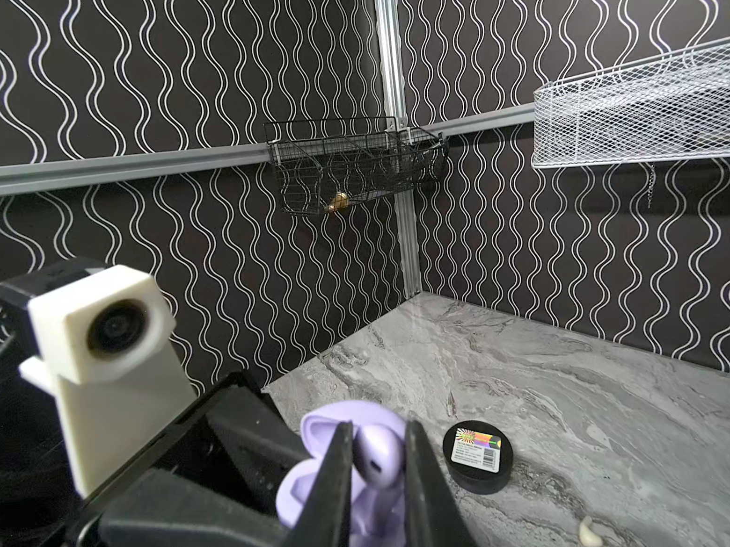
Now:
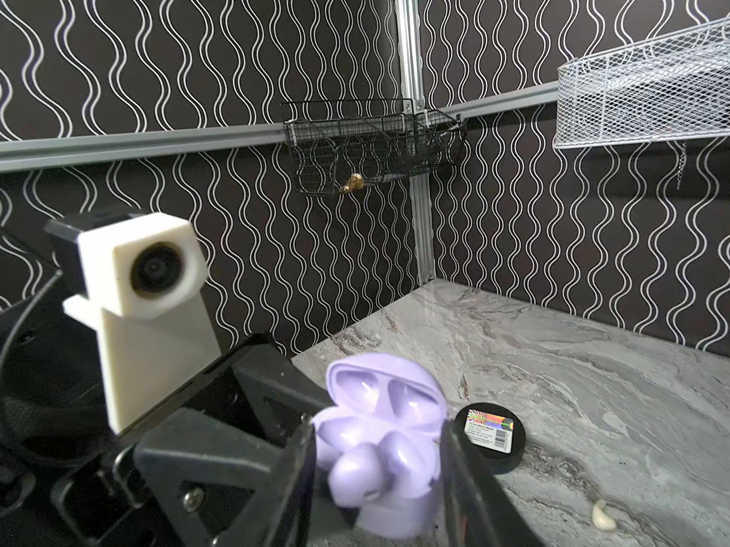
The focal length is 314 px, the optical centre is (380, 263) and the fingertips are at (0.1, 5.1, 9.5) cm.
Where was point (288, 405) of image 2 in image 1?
[265, 455]
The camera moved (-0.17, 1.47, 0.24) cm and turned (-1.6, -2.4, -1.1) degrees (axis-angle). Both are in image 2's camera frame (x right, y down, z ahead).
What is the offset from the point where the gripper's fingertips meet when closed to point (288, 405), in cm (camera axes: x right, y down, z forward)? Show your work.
Same point in image 1: (265, 455)
Lens distortion: small
With the camera's turn undone = (265, 455) rotated by (1.6, 2.4, 1.1) degrees = (278, 438)
Shift in y = 438 - 405 = 33 px
Pixels from centre = 438 - 263 = 175 px
Depth = (focal length * move down - pixels from centre * move ahead) / shift = (314 * 1.47 - 175 * 0.24) / 33 = (461.58 - 42) / 33 = 419.58 / 33 = 12.7 cm
Right of the camera: about -3.7 cm
Down from the camera: about 5.4 cm
From the fingertips = (right, down, depth) - fingertips = (-3.7, 5.4, 12.7) - (0.1, 5.1, 9.5) = (-3.8, 0.3, 3.2) cm
If I closed now, would that point be between the fingertips? no
